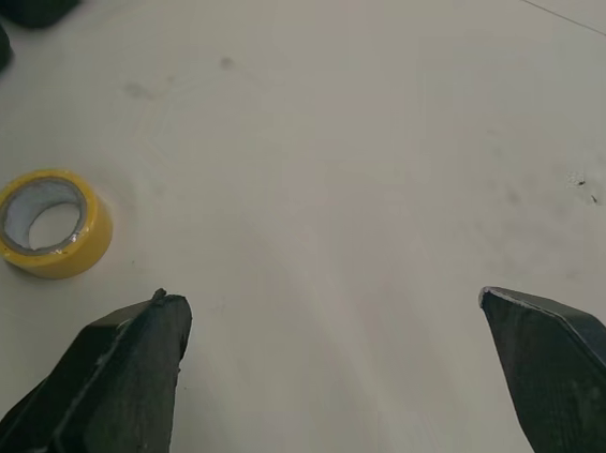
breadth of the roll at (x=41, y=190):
0.05 metres
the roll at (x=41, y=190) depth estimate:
0.19 metres
